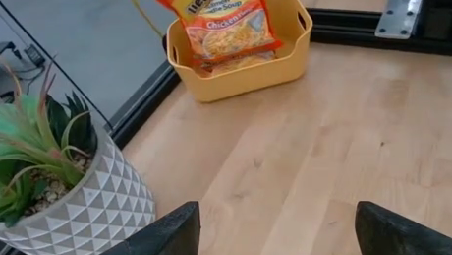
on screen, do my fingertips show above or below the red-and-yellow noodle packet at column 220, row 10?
below
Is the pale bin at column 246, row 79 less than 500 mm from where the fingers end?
yes
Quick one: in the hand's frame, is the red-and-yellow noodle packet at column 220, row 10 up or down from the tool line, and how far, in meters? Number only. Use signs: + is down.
-0.11
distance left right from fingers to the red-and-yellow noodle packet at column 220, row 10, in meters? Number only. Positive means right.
-0.06
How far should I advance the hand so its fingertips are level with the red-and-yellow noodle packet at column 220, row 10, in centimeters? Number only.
41
